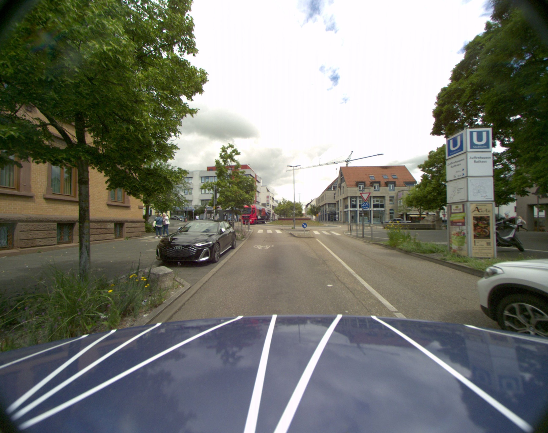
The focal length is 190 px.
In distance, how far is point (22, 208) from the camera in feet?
23.0

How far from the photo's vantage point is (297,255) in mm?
8379

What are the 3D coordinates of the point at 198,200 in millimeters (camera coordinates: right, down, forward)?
(-24177, -5560, 60880)

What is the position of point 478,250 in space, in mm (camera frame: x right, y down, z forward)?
(6033, 947, 5718)

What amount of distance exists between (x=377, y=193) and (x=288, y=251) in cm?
4810

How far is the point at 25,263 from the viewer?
6298 millimetres

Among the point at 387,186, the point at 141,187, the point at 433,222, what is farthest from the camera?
the point at 387,186

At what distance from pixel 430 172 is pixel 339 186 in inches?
1172

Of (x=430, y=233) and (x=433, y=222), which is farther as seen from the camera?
(x=433, y=222)

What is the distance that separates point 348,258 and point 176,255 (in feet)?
20.5

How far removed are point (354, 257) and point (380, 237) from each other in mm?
9139

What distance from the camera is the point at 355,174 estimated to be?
176ft

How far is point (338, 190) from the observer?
60.1 meters

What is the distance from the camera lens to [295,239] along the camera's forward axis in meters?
14.4

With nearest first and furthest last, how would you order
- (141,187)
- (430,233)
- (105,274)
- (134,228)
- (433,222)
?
(141,187), (105,274), (134,228), (430,233), (433,222)

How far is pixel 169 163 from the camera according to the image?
111 inches

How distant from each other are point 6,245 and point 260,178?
208 ft

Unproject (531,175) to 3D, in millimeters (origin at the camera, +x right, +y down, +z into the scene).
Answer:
(11595, -1961, 8704)

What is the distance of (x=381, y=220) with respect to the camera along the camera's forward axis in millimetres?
49859

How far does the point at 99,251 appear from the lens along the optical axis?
28.5 ft

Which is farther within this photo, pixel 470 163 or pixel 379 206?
pixel 379 206

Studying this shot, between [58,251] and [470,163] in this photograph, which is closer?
[470,163]

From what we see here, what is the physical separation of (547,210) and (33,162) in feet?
149
